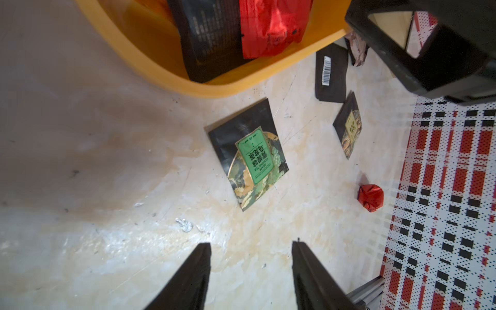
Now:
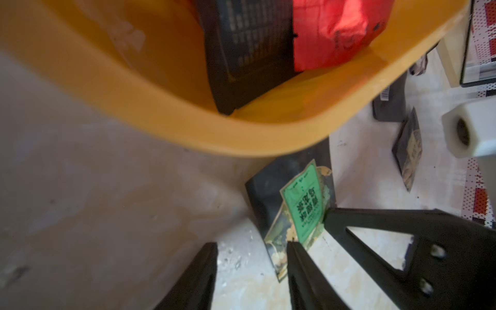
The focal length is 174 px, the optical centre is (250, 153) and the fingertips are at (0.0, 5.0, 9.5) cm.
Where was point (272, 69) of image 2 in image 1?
[228, 57]
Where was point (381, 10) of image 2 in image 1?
[296, 21]
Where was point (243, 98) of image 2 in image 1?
[209, 75]
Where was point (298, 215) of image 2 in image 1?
[250, 161]
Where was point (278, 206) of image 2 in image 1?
[233, 152]
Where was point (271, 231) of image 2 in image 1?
[230, 170]
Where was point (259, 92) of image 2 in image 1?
[220, 72]
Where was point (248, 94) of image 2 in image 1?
[209, 73]
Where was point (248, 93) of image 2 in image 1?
[210, 73]
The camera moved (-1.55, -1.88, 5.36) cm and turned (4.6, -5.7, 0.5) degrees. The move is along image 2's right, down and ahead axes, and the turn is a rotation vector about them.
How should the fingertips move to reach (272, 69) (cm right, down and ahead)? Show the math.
In image 1: (228, 57)
Lens distortion: small
Corrected for the turn = (228, 57) rotated by (-4.6, 5.7, -0.5) degrees = (245, 75)
Parallax in x = 245 - 272 = -27 px
Pixels from centre = 245 - 250 = -5 px
Depth = (focal length * move right - pixels from centre * move ahead) / parallax = (174 * (-1.55) - (-5) * 5.36) / (-27) = (-269.7 - (-26.8)) / (-27) = -242.9 / (-27) = 9.0 cm
Right of the camera: about 1.2 cm
Down from the camera: about -4.0 cm
Offset = (right, down, depth) - fingertips = (1.2, -4.0, 9.0) - (0.0, 5.0, 9.5) = (1.2, -9.0, -0.5) cm
Would the fingertips close on that exact spot? no
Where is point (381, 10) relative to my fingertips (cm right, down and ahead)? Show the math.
In image 1: (296, 21)
Lens distortion: small
Corrected for the turn = (296, 21) rotated by (-4.6, 5.7, -0.5) degrees = (311, 38)
Parallax in x = 311 - 381 = -70 px
Pixels from centre = 311 - 250 = 61 px
Depth = (focal length * move right - pixels from centre * move ahead) / parallax = (174 * (-1.55) - 61 * 5.36) / (-70) = (-269.7 - 326.96) / (-70) = -596.66 / (-70) = 8.5 cm
Right of the camera: about 6.4 cm
Down from the camera: about -6.6 cm
Offset = (right, down, depth) - fingertips = (6.4, -6.6, 8.5) - (0.0, 5.0, 9.5) = (6.4, -11.6, -1.0) cm
Would the fingertips close on that exact spot? no
